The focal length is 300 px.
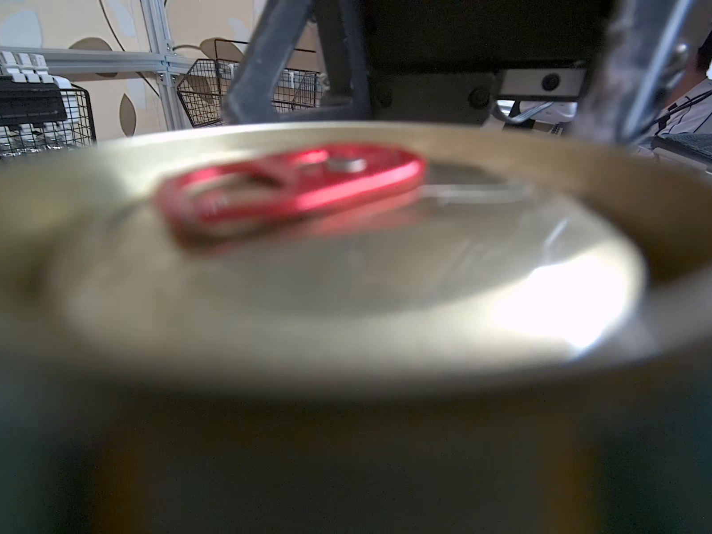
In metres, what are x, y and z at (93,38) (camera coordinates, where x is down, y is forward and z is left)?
(-0.410, 0.560, 0.506)

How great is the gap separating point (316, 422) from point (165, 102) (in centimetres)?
92.6

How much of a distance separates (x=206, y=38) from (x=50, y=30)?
27.3 centimetres

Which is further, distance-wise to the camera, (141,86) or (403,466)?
(141,86)

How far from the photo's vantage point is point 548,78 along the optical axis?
4.27 inches

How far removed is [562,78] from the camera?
10.5 cm

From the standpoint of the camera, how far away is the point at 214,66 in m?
0.679

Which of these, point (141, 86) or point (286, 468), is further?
point (141, 86)

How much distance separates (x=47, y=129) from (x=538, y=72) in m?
0.528

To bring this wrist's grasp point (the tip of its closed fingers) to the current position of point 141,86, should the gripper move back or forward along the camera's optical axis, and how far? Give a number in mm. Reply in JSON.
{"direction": "forward", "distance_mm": 573}

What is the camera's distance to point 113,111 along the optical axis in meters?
0.620

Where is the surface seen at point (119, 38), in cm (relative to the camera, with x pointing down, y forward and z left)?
(-44.4, 60.8, 49.3)

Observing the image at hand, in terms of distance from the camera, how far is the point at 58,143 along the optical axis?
0.379 m

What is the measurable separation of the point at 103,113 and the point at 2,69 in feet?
1.018

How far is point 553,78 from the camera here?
108mm

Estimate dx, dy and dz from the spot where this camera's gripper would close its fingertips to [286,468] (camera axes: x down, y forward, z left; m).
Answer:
(-0.029, -0.060, 0.005)

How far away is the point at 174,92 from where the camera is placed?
73.3cm

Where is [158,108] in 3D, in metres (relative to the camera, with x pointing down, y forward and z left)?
(-0.363, 0.720, 0.486)

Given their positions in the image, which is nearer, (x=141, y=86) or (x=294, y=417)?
(x=294, y=417)

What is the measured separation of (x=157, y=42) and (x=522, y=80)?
2.854ft

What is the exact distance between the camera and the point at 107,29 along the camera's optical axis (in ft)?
1.910

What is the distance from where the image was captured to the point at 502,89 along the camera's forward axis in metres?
0.113

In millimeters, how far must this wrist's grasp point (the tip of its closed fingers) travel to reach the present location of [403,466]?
52

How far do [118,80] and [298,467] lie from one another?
0.859 meters
